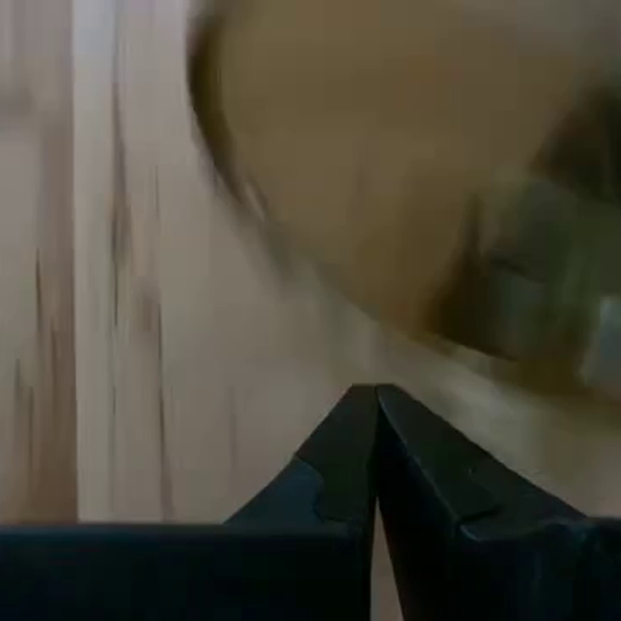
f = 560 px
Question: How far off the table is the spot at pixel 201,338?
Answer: about 0.0 centimeters

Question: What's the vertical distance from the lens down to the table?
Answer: about 11.8 centimeters

